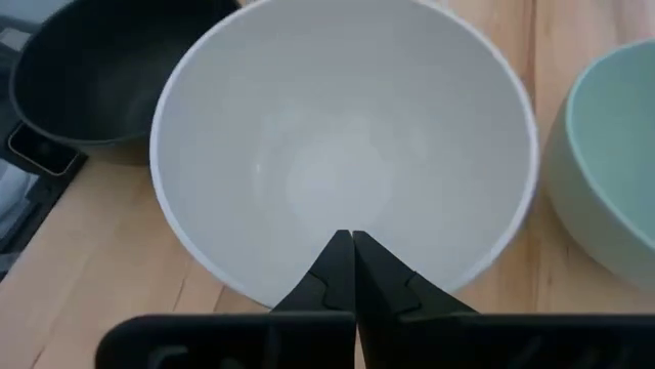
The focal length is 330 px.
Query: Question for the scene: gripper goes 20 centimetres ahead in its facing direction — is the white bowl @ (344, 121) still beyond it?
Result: No
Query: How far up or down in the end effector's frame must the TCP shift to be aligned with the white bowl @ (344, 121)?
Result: Up 2.4 centimetres
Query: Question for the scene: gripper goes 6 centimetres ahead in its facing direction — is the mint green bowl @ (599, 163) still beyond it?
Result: Yes
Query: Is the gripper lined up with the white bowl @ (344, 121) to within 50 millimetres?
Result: Yes
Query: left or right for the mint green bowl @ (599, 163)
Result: Right
